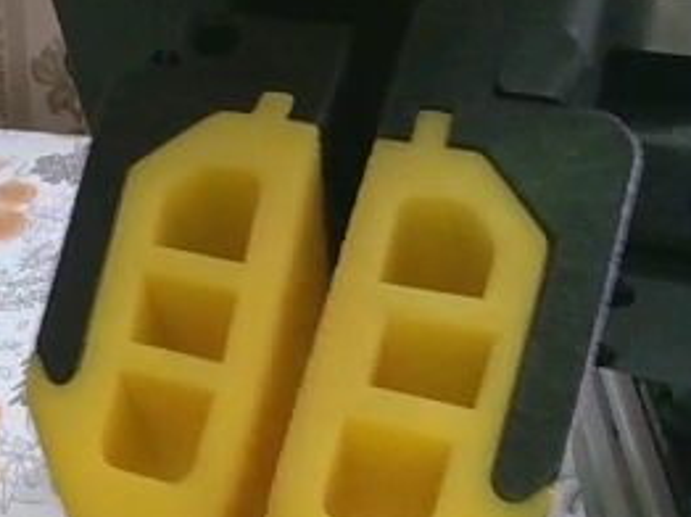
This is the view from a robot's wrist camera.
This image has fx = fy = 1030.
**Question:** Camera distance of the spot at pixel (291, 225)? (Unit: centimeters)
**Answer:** approximately 10.7 cm

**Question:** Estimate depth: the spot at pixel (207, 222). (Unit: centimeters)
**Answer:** approximately 11.4 cm

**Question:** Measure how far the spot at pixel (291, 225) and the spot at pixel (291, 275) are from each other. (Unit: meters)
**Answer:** approximately 0.005 m

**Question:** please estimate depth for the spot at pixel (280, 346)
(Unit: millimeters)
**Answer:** approximately 106 mm

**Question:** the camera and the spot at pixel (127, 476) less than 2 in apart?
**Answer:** no

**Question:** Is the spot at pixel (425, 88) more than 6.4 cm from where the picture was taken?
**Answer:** yes

